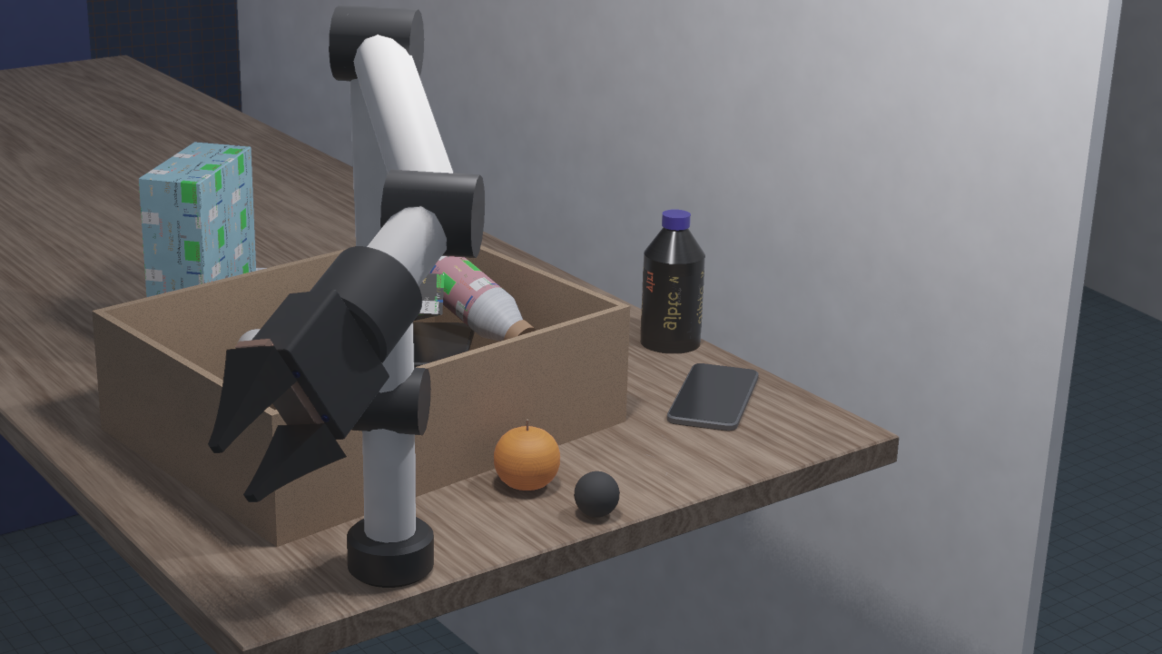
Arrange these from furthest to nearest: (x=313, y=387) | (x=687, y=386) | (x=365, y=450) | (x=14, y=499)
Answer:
(x=14, y=499) > (x=687, y=386) > (x=365, y=450) > (x=313, y=387)

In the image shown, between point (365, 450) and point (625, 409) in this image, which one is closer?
point (365, 450)

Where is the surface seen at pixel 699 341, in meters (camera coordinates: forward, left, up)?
(1.932, -0.127, -0.016)

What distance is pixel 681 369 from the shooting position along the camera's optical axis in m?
1.876

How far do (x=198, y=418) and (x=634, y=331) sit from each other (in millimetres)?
578

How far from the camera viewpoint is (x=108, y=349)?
1.652 m

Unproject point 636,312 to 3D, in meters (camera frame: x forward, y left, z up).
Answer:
(2.025, -0.063, 0.016)

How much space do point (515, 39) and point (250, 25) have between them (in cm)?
84.7

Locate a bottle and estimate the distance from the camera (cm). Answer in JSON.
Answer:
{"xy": [673, 288], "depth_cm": 188.7}

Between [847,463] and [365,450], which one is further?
[847,463]

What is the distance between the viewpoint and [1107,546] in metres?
3.379

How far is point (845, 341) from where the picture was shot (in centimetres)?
209.7

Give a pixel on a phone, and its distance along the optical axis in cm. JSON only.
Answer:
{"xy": [713, 397], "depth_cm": 179.0}

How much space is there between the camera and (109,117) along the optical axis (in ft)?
8.981

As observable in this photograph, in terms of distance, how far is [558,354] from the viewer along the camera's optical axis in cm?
166.0

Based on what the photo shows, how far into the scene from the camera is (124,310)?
5.492 ft

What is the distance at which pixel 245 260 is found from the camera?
74.60 inches

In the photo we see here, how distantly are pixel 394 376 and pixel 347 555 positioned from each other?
171 mm

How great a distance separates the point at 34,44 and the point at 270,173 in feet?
2.633
